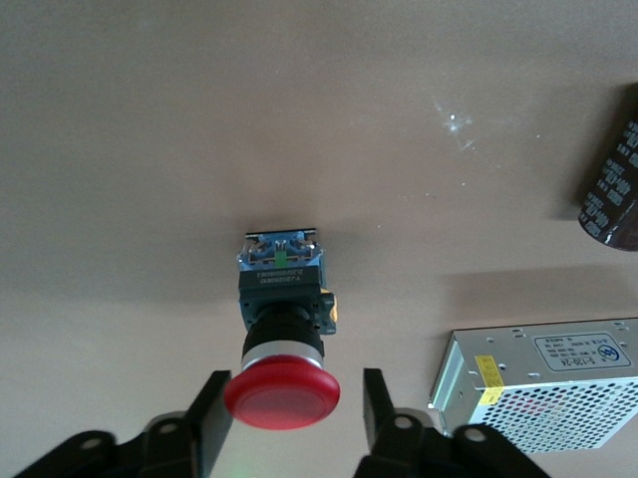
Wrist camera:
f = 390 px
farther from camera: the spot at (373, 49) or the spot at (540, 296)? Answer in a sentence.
Measured from the camera, the farther of the spot at (373, 49) and the spot at (540, 296) is the spot at (540, 296).
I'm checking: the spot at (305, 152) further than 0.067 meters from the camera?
yep
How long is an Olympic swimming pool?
An Olympic swimming pool is 50 metres long.
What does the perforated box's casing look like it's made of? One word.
Metal
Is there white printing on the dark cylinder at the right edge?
Yes, there is.
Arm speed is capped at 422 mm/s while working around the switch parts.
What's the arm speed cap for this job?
The arm speed is capped at 422 mm/s.
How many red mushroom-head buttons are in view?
Just one
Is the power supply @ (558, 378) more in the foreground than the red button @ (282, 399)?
nope
